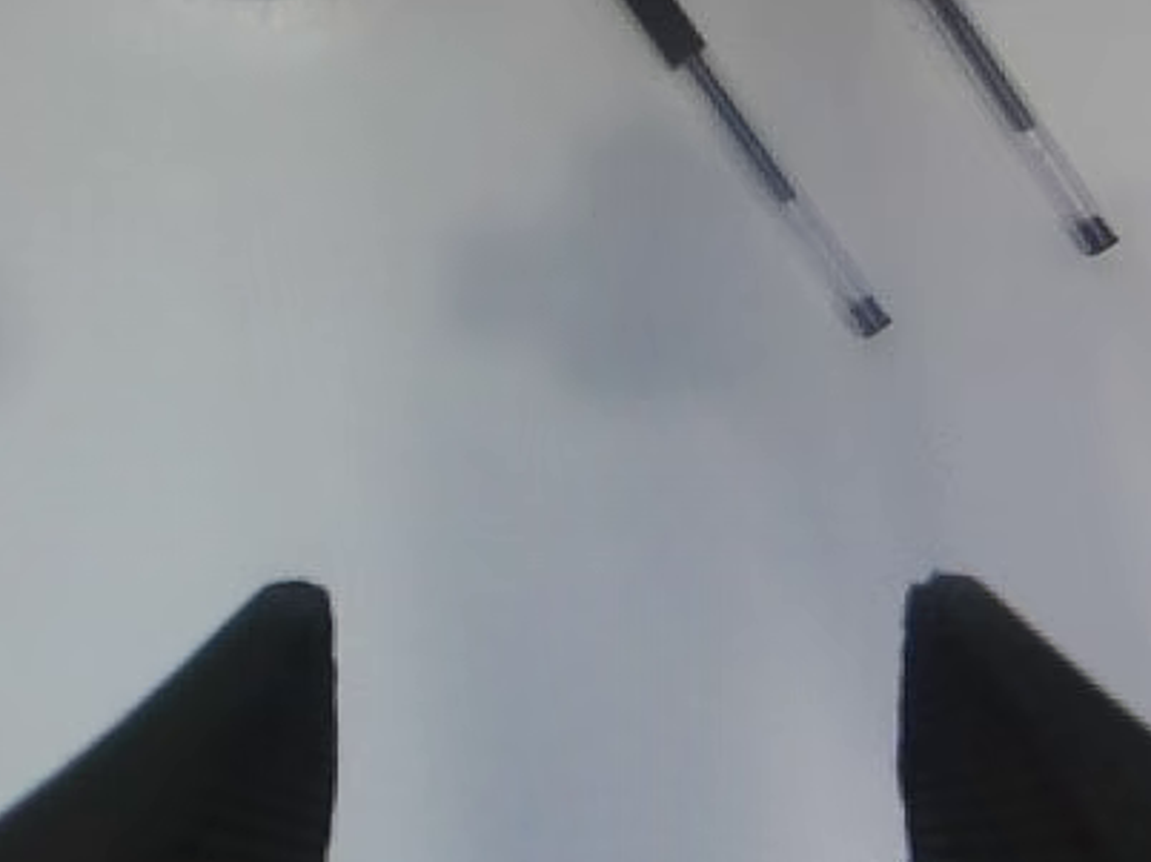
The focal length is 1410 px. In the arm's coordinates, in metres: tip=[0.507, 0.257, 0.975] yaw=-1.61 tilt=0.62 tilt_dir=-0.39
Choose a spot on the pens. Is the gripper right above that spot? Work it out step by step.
Pens: pixel (697, 70)
Where the gripper would land: (393, 634)
Offset right in the picture ≈ 0.070 m
Offset up in the picture ≈ 0.137 m
Picture right, in the arm's axes = (cos(yaw), sin(yaw)) = (cos(-1.61), sin(-1.61)) = (-0.039, -0.999)
Picture up, in the arm's axes = (-sin(yaw), cos(yaw)) = (0.999, -0.039)
Move = offset right × picture right + offset up × picture up = 0.070 × (-0.039, -0.999) + 0.137 × (0.999, -0.039) = (0.134, -0.075) m
Goal = tip + move = (0.507, 0.257) + (0.134, -0.075) = (0.641, 0.182) m
Length of the move = √(0.134² + (-0.075)²) = 0.154 m
Lined up (within 0.02 m)? 0.154 ≥ 0.02, so no
